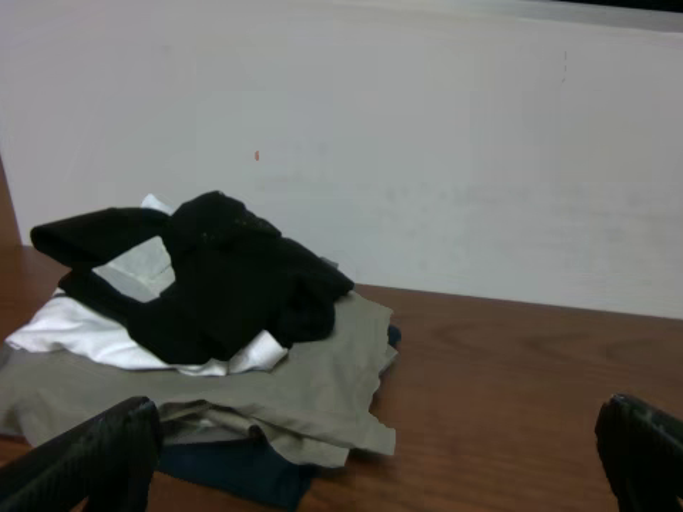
Question: The black fabric seen at [253, 285] width in centimeters? Leave out the unit.
Answer: 20.5

